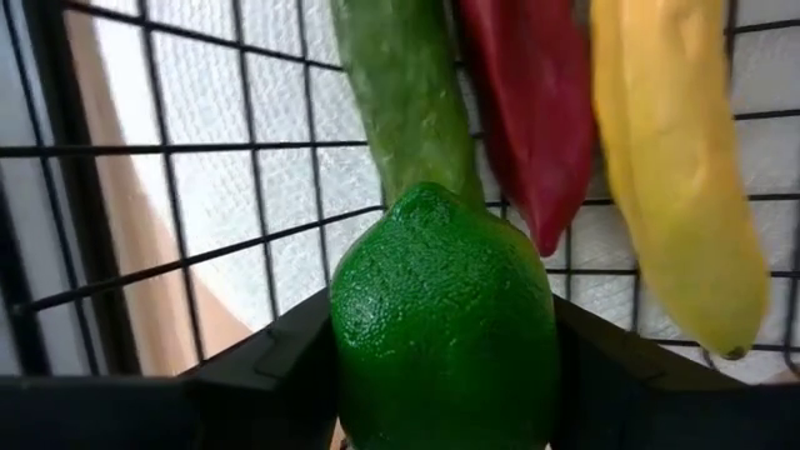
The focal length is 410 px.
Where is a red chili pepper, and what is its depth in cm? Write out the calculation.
Location: (526, 43)
Endpoints: (485, 130), (591, 114)
Apparent span = sqrt((591 - 485)^2 + (130 - 114)^2) = 107 px
Real span ≈ 3.6 cm
Distance from the camera = focal length * real span / apparent span = 410 * 3.6 / 107 = 13.8 cm
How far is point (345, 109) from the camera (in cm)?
17.5
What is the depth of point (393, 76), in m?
0.140
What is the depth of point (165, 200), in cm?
21.3
